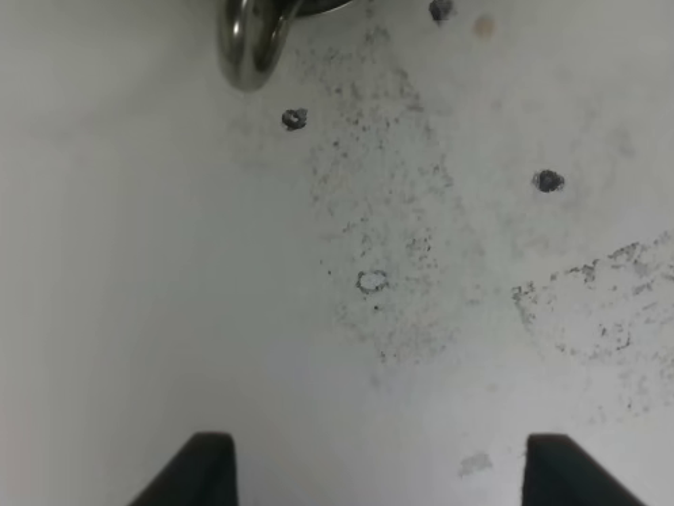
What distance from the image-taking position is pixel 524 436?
0.29 m

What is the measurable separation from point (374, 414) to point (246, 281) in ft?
0.22

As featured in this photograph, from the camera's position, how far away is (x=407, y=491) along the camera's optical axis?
0.30 m

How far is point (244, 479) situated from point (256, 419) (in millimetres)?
23

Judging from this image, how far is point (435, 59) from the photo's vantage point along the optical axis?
0.28 meters

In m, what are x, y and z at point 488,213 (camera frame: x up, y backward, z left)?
(0.014, -0.285, -0.053)

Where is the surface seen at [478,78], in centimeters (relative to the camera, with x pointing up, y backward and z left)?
(5.9, -27.9, -4.8)

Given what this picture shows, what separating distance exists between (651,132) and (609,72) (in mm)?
24

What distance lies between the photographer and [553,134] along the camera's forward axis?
279 mm

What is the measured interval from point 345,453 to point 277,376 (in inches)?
1.47

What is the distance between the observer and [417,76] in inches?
11.07

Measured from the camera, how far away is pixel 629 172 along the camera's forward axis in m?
0.28

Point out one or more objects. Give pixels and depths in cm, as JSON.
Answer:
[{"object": "loop handle", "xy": [252, 29], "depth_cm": 22.2}]

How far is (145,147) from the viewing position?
0.960 ft

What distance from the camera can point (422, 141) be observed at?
0.28m
